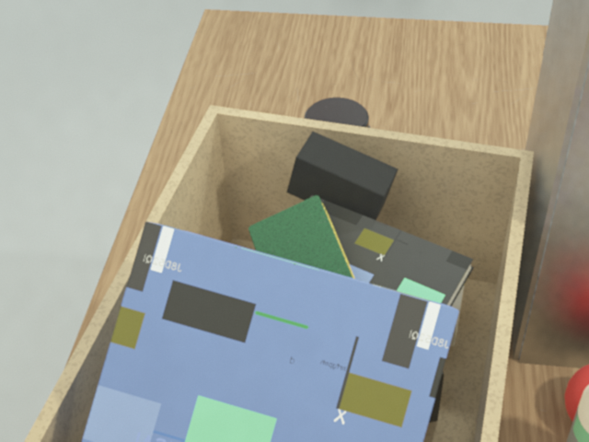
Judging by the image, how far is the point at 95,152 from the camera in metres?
2.137

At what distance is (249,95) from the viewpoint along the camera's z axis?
3.689ft

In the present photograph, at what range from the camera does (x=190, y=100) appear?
1121 mm

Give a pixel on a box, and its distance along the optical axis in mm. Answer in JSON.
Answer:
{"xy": [340, 176], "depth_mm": 751}

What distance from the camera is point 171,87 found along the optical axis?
7.587ft

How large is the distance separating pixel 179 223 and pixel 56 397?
0.697 ft

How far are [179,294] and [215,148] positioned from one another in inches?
11.36

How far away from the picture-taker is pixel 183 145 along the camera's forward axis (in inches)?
41.69

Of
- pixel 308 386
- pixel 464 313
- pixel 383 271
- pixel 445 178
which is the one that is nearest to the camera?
pixel 308 386

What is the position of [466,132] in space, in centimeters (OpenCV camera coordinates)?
(20.6, -10.7, 105.7)

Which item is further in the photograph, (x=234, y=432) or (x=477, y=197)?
(x=477, y=197)

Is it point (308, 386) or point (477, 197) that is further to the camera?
point (477, 197)

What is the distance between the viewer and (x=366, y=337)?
563mm

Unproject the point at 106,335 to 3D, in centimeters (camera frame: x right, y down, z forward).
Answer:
(-14.0, 8.5, 65.8)

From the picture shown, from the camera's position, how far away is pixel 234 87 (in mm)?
1138

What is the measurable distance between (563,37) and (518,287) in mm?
253

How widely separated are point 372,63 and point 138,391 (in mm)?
704

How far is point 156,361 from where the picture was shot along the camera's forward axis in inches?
22.49
